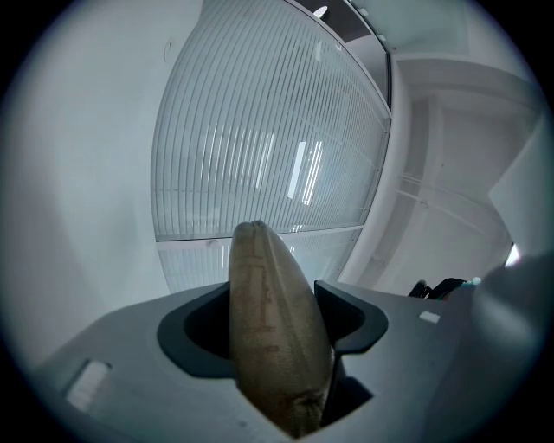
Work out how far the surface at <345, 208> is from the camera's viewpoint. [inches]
33.7
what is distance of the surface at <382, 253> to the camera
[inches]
65.6
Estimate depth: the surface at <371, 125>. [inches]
26.2
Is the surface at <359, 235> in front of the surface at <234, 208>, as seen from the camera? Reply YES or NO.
NO
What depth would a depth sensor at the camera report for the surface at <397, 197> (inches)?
58.1
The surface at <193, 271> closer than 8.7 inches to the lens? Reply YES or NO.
NO
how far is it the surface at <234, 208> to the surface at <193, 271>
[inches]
11.2
